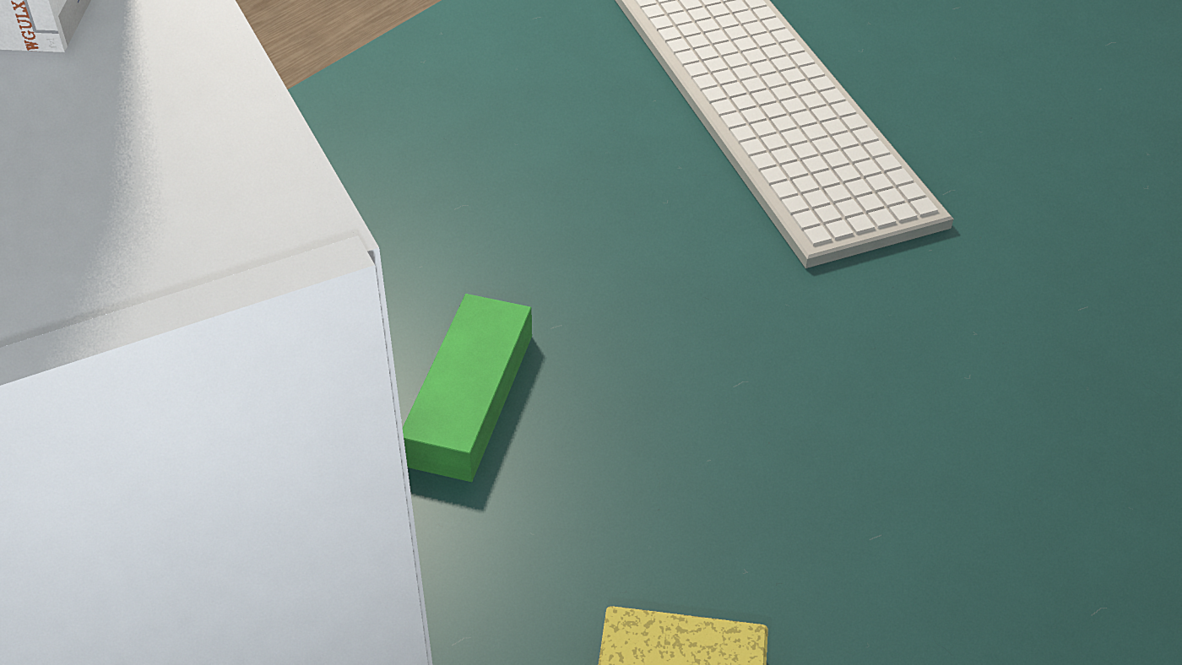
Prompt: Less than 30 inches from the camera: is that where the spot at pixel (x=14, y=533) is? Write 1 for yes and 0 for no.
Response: 1

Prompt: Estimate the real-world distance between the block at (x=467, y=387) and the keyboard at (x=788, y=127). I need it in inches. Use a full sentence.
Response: A straight line from the block at (x=467, y=387) to the keyboard at (x=788, y=127) would be 15.5 inches long.

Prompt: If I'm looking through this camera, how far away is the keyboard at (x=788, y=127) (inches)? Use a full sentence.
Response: The range from the camera to the keyboard at (x=788, y=127) is 46.7 inches.

